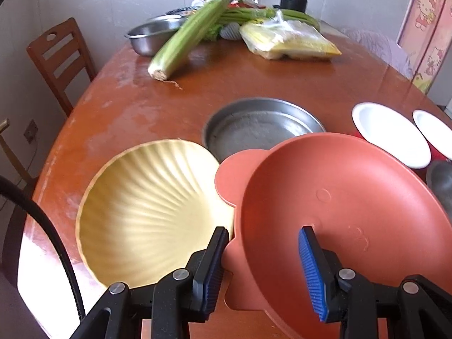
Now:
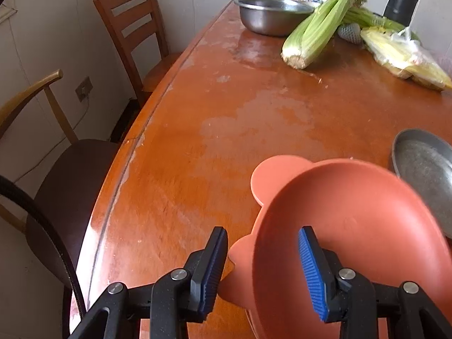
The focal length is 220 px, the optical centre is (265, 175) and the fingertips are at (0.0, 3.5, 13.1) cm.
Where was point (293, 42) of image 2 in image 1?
[155, 60]
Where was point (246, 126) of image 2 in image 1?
[110, 135]
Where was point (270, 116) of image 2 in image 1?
[127, 124]
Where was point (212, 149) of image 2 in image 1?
[88, 156]
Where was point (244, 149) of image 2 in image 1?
[106, 151]
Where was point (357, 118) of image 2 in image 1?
[199, 106]
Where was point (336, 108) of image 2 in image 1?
[182, 103]
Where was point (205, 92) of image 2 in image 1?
[92, 118]
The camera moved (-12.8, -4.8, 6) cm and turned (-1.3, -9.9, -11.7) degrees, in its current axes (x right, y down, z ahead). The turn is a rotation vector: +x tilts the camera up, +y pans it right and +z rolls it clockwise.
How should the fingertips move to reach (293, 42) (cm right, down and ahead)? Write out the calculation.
In image 1: (155, 60)
Lens distortion: too large to triangulate
Depth by eye ≈ 26.3 cm
Right of the camera ≈ 3.9 cm
Down from the camera ≈ -18.5 cm
Offset = (right, down, depth) - fingertips = (3.9, -18.5, 26.3) - (0.0, 3.5, 13.1) = (3.9, -22.0, 13.2) cm
If I closed now, would that point be between the fingertips? no
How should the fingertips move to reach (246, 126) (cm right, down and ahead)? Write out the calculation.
In image 1: (110, 135)
Lens distortion: too large to triangulate
Depth by eye ≈ 20.4 cm
Right of the camera ≈ -1.8 cm
Down from the camera ≈ -4.7 cm
Offset = (right, down, depth) - fingertips = (-1.8, -4.7, 20.4) - (0.0, 3.5, 13.1) = (-1.8, -8.2, 7.3) cm
If I closed now, would that point be between the fingertips? no
